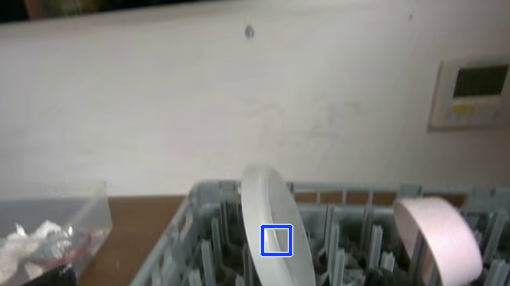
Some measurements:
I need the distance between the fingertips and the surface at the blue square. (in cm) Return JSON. {"value_cm": 19.9}
